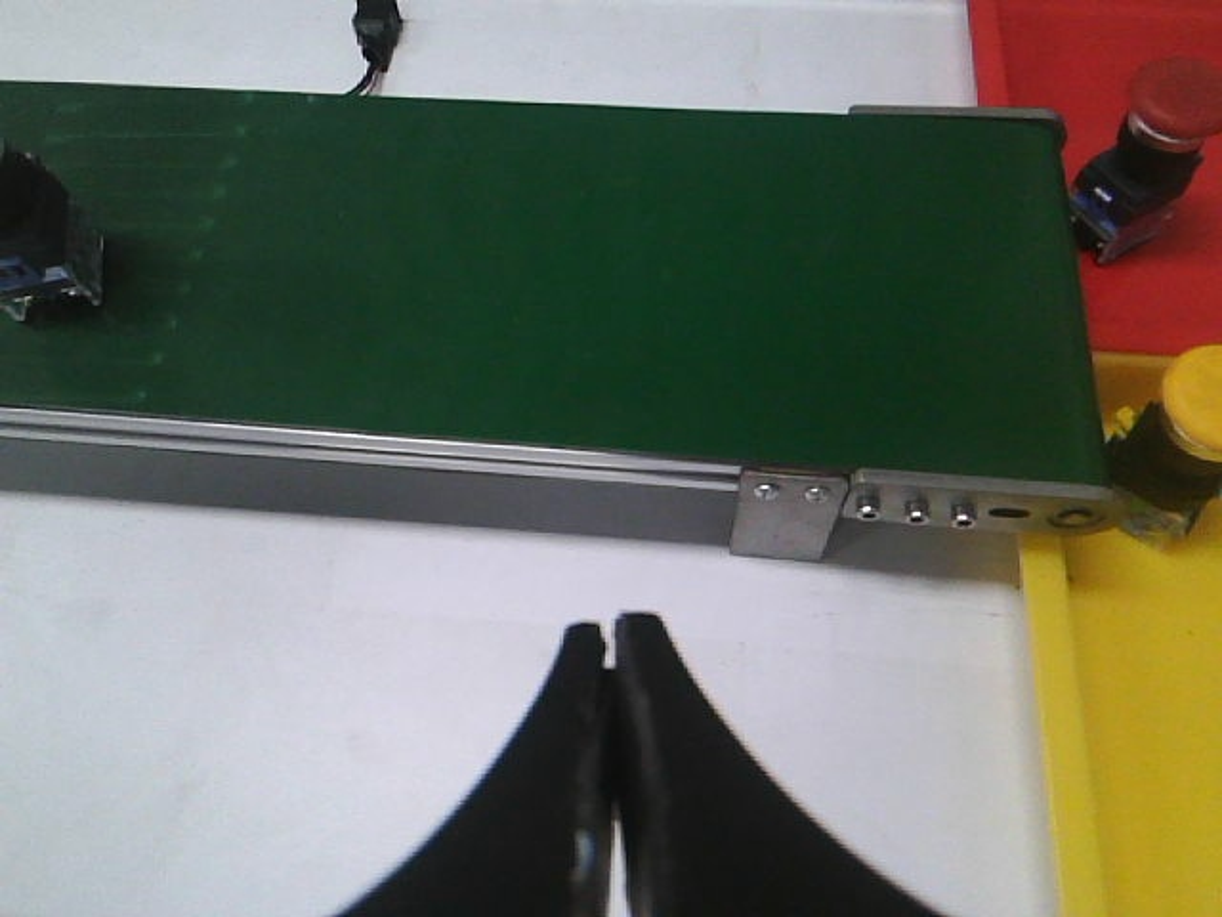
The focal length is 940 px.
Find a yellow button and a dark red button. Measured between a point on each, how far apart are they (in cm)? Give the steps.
Yellow button: at (1194, 377), depth ~ 28.9 cm
Dark red button: at (1173, 90), depth ~ 34.5 cm
Difference in the image plane ~ 11.1 cm
Depth difference = 34.5 - 28.9 = 5.6 cm
Straight-line distance = sqrt(difference in the image plane**2 + depth difference**2) = sqrt(11.1**2 + 5.6**2) = 12.4 cm
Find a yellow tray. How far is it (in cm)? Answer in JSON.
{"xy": [1121, 612], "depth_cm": 33.2}
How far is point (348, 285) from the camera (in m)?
0.330
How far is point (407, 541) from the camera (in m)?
0.360
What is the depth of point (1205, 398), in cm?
28.6
